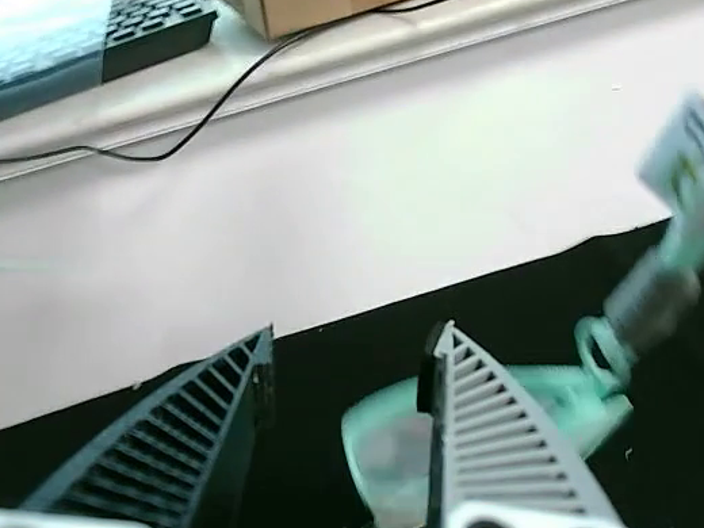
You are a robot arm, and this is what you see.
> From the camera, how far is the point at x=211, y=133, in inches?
About 16.0 in.
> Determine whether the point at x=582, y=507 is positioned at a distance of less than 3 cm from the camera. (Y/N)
N
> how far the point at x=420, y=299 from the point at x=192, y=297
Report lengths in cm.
It comes to 21.0 cm.
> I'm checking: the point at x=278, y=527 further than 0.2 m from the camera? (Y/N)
Y
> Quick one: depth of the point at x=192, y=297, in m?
The point at x=192, y=297 sits about 0.497 m away.
